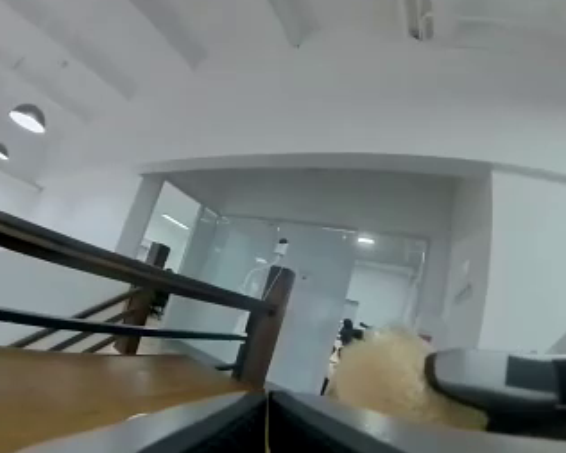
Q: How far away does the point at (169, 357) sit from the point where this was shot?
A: ~84.2cm
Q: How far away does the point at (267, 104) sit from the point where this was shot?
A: ~253.1cm
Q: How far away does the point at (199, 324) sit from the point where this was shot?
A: ~392.7cm
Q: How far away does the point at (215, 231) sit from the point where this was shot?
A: ~479.9cm
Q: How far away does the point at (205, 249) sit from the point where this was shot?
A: ~457.9cm
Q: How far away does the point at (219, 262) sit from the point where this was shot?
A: ~452.5cm
